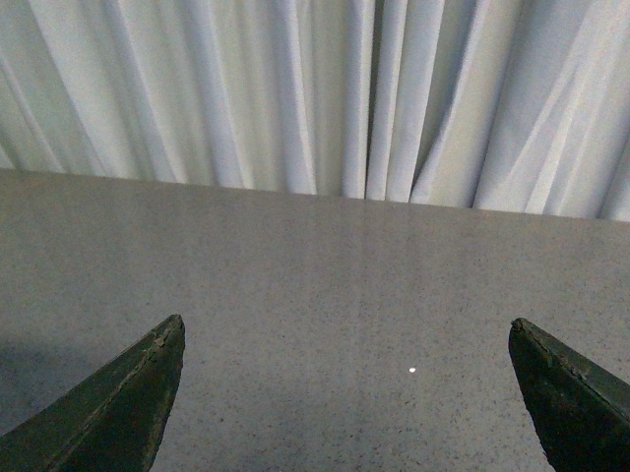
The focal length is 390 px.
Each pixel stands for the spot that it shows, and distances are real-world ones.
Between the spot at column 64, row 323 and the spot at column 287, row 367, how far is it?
~0.269 metres
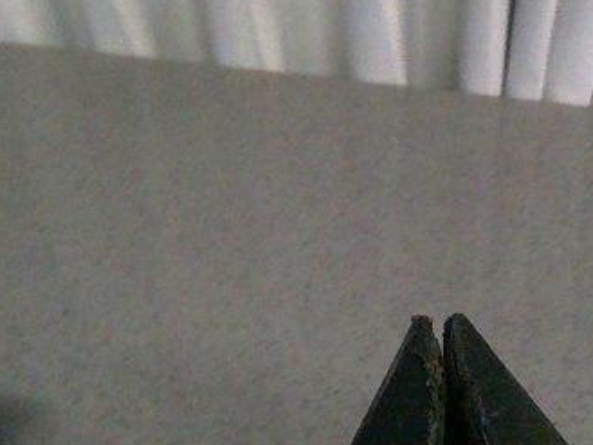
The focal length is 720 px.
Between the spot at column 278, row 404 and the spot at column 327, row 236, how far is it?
~0.136 metres
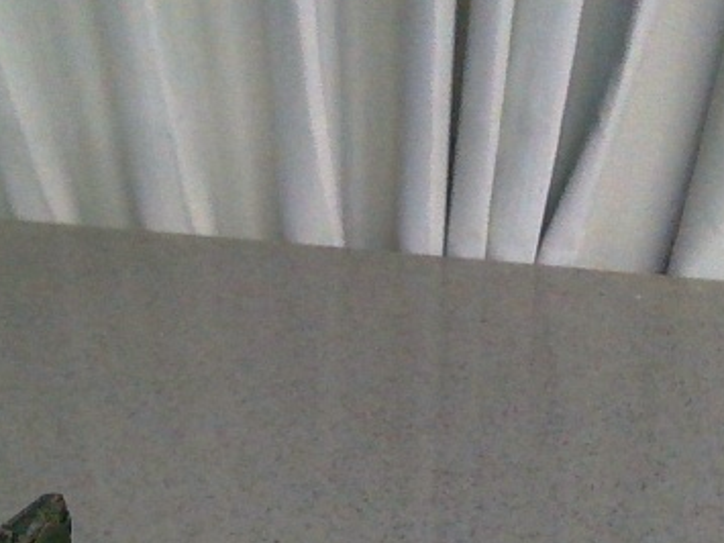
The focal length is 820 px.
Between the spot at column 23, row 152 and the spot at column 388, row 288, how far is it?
~0.360 metres
